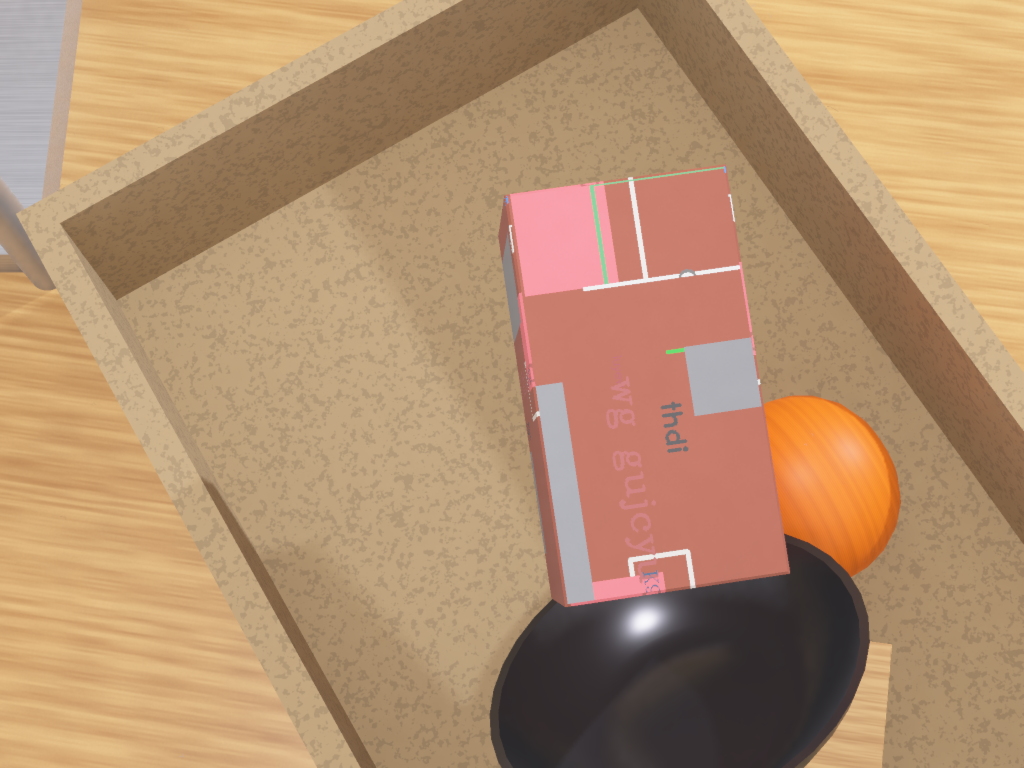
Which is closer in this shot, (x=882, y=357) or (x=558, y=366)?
(x=558, y=366)

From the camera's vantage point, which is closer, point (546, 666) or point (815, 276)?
point (546, 666)

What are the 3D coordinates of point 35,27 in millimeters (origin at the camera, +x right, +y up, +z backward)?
(-191, 143, -739)

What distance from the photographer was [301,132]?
680 mm

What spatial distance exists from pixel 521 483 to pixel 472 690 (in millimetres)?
78

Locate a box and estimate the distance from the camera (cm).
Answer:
[640,386], 53.7 cm

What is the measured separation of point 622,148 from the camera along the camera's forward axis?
2.355 feet

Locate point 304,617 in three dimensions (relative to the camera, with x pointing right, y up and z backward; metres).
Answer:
(-0.075, -0.084, -0.665)

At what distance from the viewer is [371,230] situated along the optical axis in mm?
714

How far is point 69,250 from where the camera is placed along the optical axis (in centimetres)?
64.1

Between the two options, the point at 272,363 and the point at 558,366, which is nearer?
the point at 558,366

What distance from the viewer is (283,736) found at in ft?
2.15

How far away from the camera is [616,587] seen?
532 millimetres

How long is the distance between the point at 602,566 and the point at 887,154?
0.844 feet

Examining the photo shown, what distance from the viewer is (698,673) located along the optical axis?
0.60 meters

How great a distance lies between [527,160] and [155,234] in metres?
0.15

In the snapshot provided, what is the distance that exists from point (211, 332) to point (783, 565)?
26.8 centimetres

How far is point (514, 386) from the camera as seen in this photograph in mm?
688
